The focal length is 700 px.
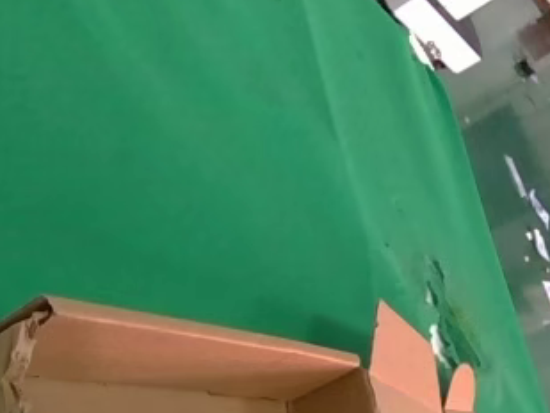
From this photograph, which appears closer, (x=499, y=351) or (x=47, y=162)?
(x=47, y=162)

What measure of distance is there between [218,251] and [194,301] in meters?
0.039

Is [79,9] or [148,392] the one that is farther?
[79,9]

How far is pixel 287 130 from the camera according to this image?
506mm

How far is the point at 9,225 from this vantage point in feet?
0.965

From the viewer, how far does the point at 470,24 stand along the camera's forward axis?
10.589ft

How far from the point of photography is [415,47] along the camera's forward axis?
2.737ft

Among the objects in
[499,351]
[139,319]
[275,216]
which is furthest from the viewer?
[499,351]

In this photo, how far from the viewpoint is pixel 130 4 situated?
1.404ft

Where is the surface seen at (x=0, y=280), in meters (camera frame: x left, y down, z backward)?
(0.103, 0.028, -0.280)

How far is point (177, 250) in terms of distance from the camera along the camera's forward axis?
36.4 cm

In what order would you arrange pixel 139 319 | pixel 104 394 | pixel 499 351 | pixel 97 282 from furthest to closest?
1. pixel 499 351
2. pixel 97 282
3. pixel 104 394
4. pixel 139 319

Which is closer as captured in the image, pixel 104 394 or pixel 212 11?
pixel 104 394

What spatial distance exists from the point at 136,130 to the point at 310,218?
0.145m

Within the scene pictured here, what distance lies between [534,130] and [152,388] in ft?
15.077

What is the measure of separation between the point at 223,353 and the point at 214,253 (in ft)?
0.326

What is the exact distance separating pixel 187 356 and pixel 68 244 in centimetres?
7.3

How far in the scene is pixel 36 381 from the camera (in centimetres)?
27.1

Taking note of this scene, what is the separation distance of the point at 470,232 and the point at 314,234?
28.9 centimetres

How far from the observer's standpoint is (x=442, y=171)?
2.328 ft

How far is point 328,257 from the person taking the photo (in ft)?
1.548

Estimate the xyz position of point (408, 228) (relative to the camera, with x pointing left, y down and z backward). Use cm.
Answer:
(-11.4, 1.9, -58.8)

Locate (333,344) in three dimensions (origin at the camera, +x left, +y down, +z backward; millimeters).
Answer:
(-37, 86, -433)
